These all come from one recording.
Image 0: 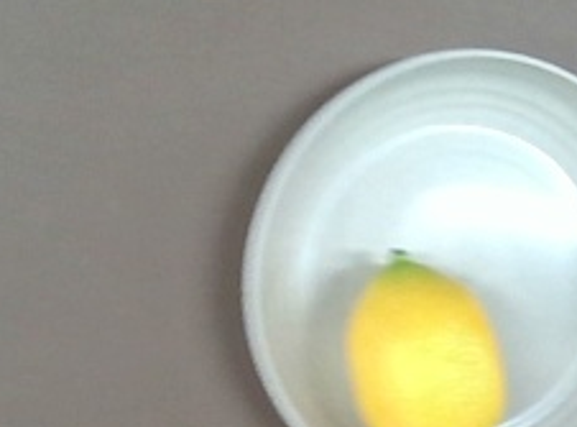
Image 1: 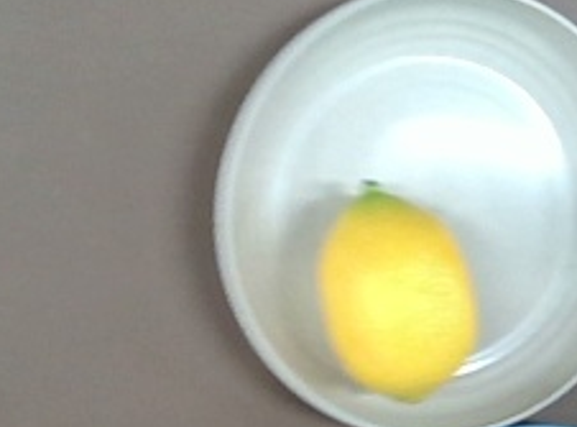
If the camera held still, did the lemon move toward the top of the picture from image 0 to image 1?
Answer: Yes.
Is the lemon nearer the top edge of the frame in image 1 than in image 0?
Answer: Yes.
